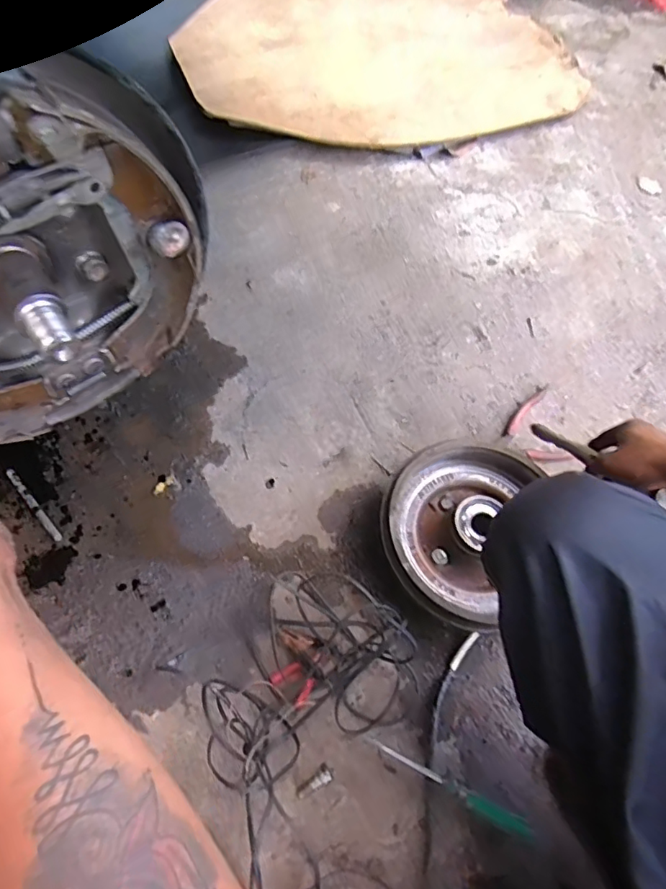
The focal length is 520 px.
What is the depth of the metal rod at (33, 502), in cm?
74.7
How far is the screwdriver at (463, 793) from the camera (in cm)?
55.0
